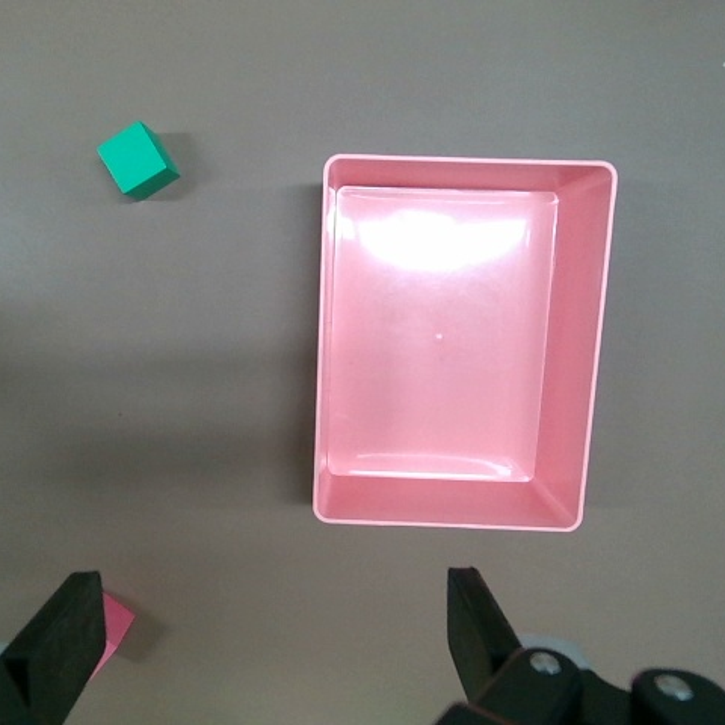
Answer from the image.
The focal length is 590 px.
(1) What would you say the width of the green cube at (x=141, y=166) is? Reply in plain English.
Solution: 5 cm or so.
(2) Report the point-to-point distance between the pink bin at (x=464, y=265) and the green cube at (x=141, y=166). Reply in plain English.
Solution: Somewhere around 33 cm.
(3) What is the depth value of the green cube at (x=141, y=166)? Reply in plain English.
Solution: Roughly 54 cm.
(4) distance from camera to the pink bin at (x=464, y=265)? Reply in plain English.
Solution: The camera is 59 cm from the pink bin at (x=464, y=265).
